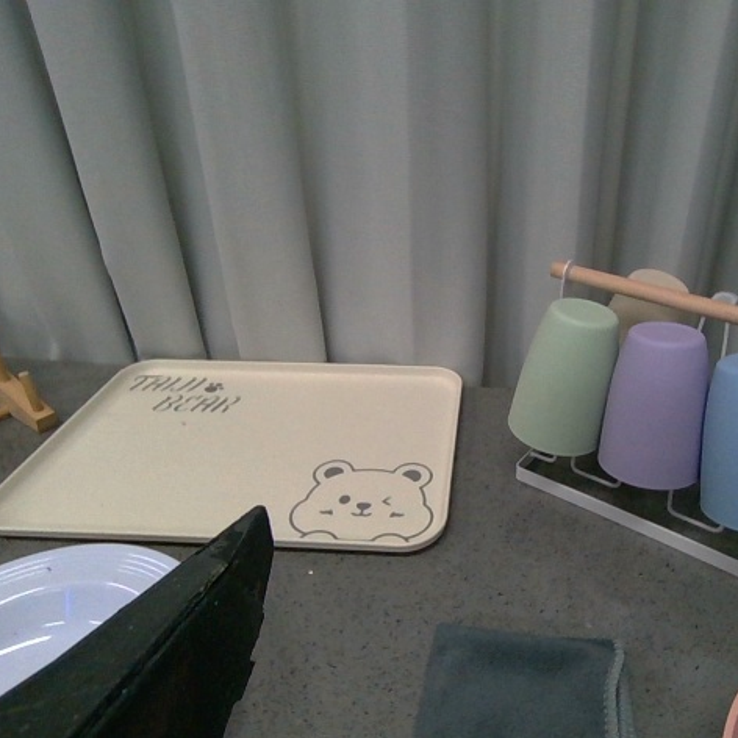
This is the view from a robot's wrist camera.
The sideways correction needed to align the end effector with the grey cloth at (x=518, y=688) is 2.4 cm to the right.
The sideways correction needed to align the end effector with the plate at (x=39, y=602) is 28.9 cm to the left.
As far as I can tell, the plate at (x=39, y=602) is 40.7 cm from the camera.
Measured in the wrist cam image, the plate at (x=39, y=602)'s vertical distance from the end effector's aim line is 26.0 cm down.
The remaining forward travel before the fingers are even with the grey cloth at (x=518, y=688) is 15.1 cm.
